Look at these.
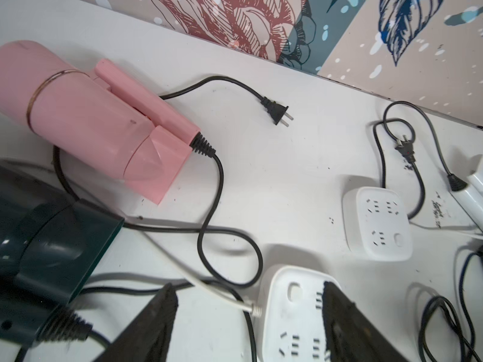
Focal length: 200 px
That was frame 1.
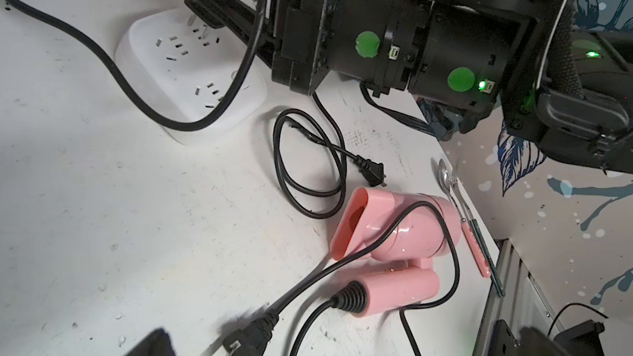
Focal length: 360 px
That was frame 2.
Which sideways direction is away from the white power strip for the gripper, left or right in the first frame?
left

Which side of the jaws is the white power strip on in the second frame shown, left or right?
left

